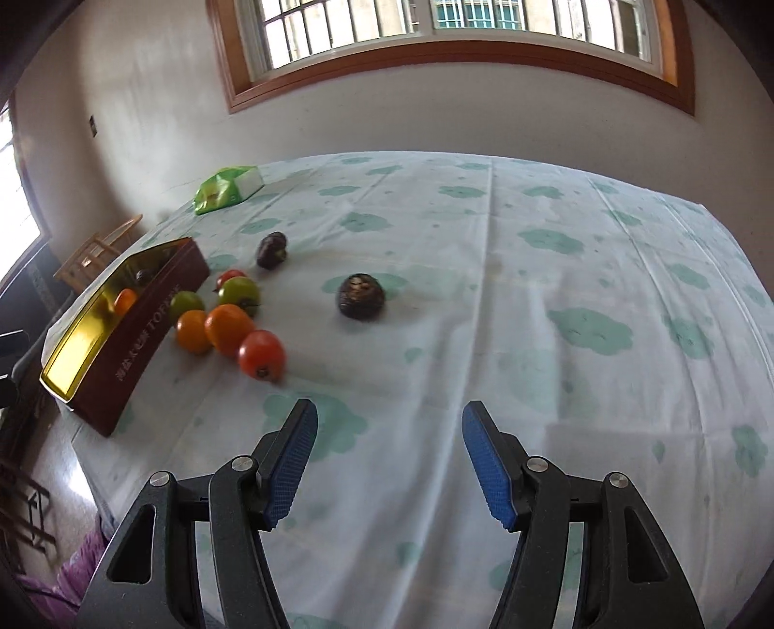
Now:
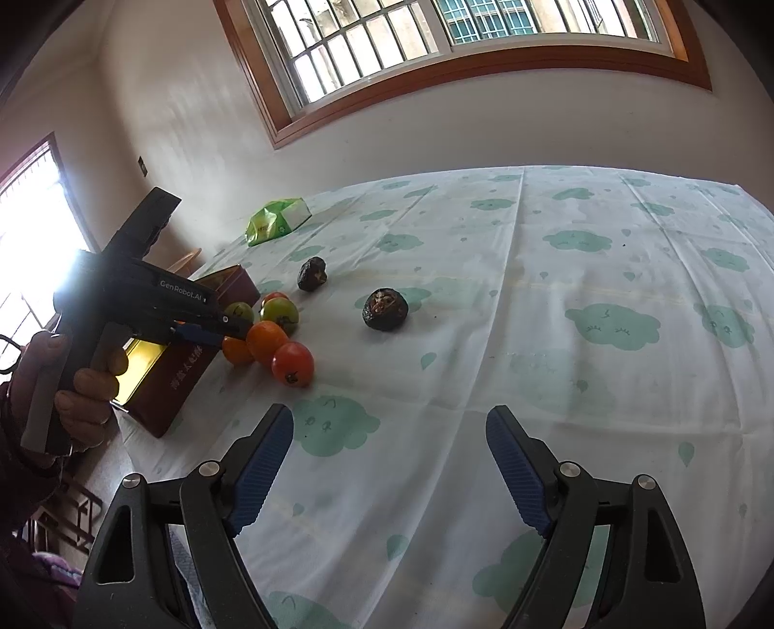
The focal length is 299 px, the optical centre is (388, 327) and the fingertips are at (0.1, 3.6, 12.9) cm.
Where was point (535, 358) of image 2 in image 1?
[522, 358]
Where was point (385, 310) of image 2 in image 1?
[363, 298]
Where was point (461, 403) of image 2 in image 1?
[454, 402]
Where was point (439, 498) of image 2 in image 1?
[444, 502]
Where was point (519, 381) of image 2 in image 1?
[509, 380]
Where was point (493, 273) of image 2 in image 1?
[471, 265]
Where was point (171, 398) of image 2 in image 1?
[116, 391]
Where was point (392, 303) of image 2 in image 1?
[371, 291]
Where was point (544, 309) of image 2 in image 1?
[526, 308]
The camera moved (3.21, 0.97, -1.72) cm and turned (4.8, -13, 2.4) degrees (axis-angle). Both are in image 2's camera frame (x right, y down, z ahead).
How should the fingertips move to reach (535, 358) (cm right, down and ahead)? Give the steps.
Match in image 1: (522, 358)
Lens distortion: small
With the camera's turn undone = (522, 358) rotated by (-4.8, 13, -2.4) degrees = (619, 382)
Parallax in x = 619 - 535 = 84 px
Pixels from centre = 619 - 388 = 231 px
Depth = (focal length * move right - pixels from centre * move ahead) / parallax = (299 * 3.21 - 231 * (-1.72)) / 84 = (959.79 - (-397.32)) / 84 = 1357.11 / 84 = 16.2 cm
Right of the camera: about 8.8 cm
Down from the camera: about 1.8 cm
Offset = (right, down, depth) - fingertips = (8.8, 1.8, 16.2) - (0.1, 3.6, 12.9) = (8.7, -1.8, 3.3) cm
Between the fingers? no
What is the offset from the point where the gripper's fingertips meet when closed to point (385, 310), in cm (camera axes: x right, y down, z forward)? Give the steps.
Match in image 1: (363, 298)
Lens distortion: small
With the camera's turn undone = (363, 298) rotated by (-4.8, 13, -2.4) degrees = (431, 323)
Parallax in x = 431 - 385 = 46 px
Pixels from centre = 431 - 388 = 43 px
Depth = (focal length * move right - pixels from centre * move ahead) / parallax = (299 * 3.21 - 43 * (-1.72)) / 46 = (959.79 - (-73.96)) / 46 = 1033.75 / 46 = 22.5 cm
Right of the camera = (x - centre x) * depth / focal length = (385 - 388) * 22.5 / 299 = -0.2 cm
Down from the camera = (y - centre y) * depth / focal length = (310 - 327) * 22.5 / 299 = -1.3 cm
Offset = (right, down, depth) - fingertips = (-0.2, -1.3, 22.5) - (0.1, 3.6, 12.9) = (-0.3, -4.9, 9.6) cm
Between the fingers? no
